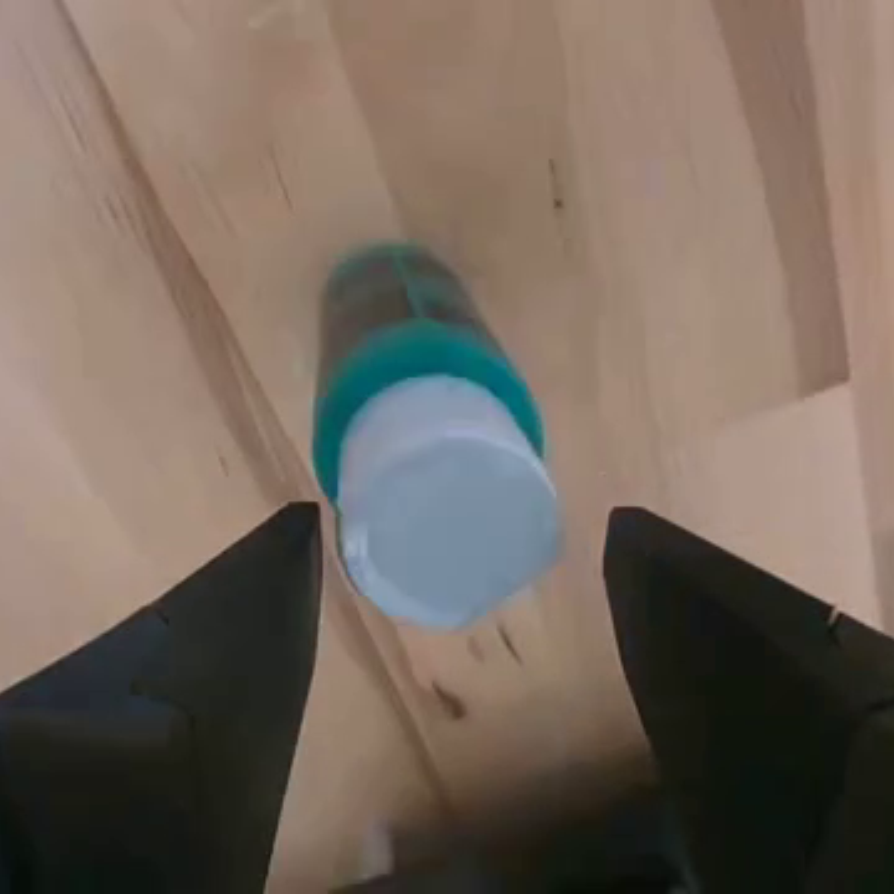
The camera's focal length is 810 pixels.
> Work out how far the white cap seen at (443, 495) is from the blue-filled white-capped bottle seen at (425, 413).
1.1 cm
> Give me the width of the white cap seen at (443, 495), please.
2.5 cm
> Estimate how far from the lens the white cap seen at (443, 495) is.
9.3 cm
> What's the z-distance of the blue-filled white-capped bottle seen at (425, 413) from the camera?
9.8 cm
